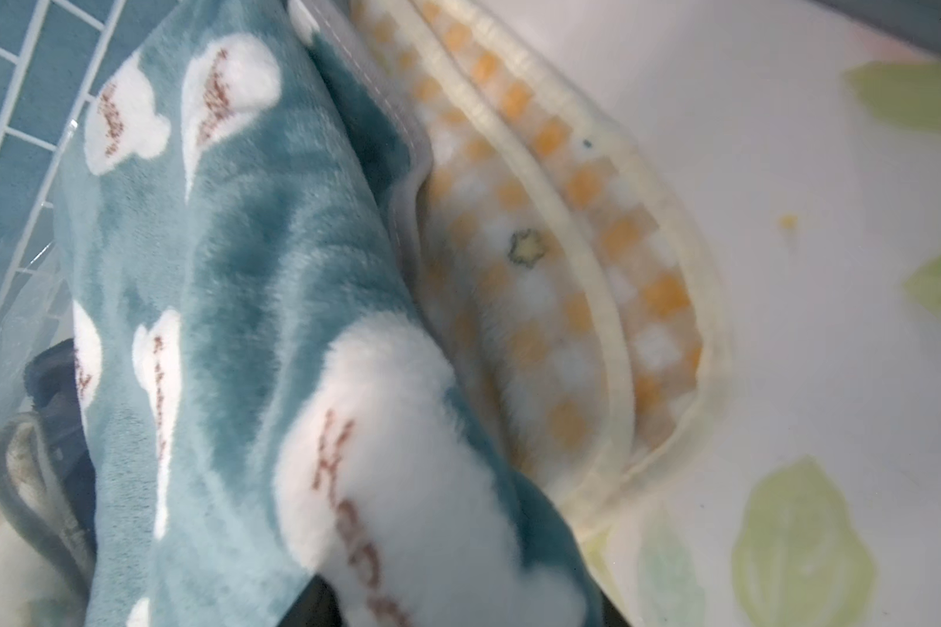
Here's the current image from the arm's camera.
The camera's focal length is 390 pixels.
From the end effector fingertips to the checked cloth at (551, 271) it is 0.104 metres.
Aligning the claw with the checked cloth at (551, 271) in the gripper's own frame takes 0.043 metres right and 0.044 metres up.
